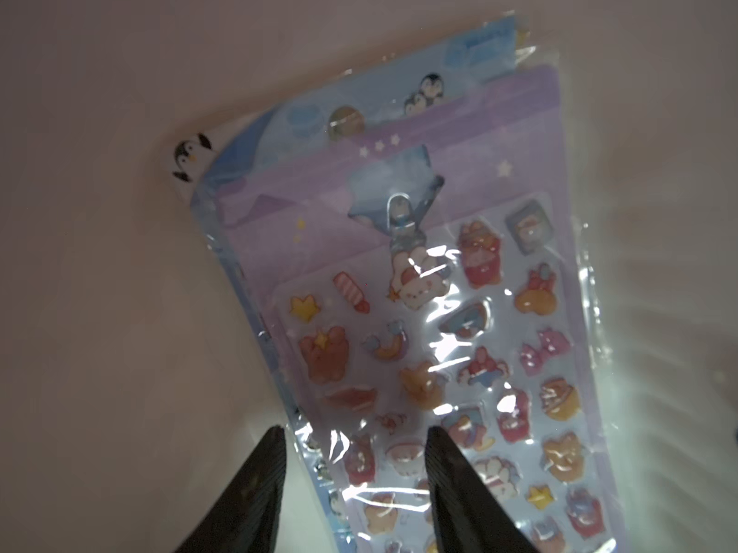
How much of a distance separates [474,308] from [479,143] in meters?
0.050

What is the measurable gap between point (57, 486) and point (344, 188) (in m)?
0.154

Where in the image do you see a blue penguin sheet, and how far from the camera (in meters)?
(316,109), 0.088 meters

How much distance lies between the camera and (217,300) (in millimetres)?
104

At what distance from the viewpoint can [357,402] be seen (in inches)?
4.51

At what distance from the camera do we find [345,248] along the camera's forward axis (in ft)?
0.328

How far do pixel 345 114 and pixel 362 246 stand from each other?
0.121ft

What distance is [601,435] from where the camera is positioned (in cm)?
12.3

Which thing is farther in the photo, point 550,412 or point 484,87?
point 550,412

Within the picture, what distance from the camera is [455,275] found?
0.105 meters

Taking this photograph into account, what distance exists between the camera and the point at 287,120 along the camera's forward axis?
0.089 meters

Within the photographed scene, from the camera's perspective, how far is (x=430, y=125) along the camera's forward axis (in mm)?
89

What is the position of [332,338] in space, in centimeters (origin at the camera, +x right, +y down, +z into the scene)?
(-1.3, 2.1, 10.9)

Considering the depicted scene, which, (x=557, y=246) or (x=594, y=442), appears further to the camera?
(x=594, y=442)

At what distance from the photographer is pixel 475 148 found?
0.299 feet

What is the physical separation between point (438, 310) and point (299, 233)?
53mm

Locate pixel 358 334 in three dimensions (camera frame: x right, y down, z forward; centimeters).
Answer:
(-0.4, 1.9, 10.9)

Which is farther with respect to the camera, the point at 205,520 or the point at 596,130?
the point at 596,130
